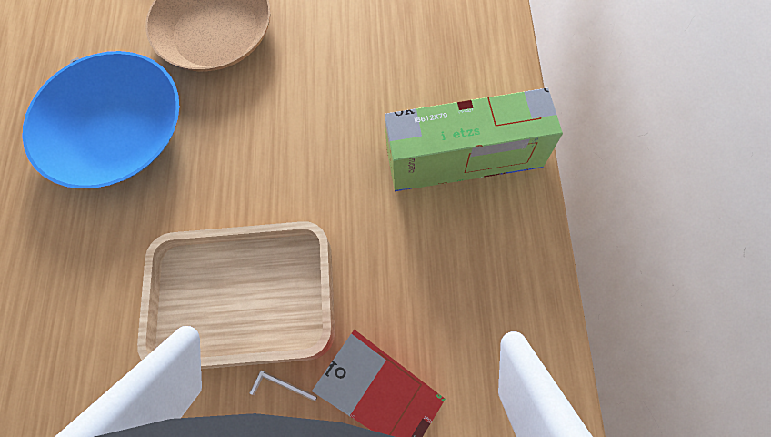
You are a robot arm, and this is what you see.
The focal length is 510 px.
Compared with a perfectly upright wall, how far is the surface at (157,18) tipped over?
Around 36°
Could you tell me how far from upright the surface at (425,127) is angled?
Around 90°
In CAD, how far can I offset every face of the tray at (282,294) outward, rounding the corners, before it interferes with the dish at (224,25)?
Around 0.161 m
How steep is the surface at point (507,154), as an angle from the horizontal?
Around 90°
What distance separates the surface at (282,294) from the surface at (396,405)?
Around 0.130 m
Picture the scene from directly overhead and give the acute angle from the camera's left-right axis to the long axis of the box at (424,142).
Around 9°
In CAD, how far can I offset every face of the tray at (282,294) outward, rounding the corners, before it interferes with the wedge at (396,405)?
Around 0.018 m
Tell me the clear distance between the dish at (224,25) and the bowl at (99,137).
Around 0.011 m
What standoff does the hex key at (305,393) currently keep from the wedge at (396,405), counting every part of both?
Around 0.007 m
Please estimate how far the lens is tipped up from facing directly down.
Around 20°
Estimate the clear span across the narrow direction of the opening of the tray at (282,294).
Around 0.098 m
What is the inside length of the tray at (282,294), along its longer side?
Around 0.139 m
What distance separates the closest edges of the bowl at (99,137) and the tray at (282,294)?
Around 0.060 m
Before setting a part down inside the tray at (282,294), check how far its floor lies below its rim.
Around 0.017 m
